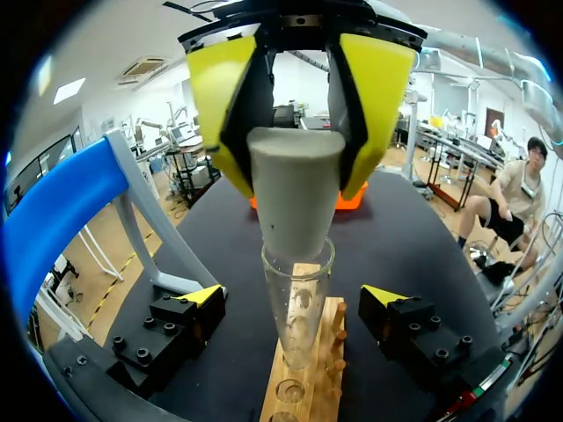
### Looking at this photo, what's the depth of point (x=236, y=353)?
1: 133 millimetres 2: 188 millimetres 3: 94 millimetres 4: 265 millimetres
2

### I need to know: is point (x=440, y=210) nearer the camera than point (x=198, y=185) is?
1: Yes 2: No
1

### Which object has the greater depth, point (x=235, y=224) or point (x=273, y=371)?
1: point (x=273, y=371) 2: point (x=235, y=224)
2

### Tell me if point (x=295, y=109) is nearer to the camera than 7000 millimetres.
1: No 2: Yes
2

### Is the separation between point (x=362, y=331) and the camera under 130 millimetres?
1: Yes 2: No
2

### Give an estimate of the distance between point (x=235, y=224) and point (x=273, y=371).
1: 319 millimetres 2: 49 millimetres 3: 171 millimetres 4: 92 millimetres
1

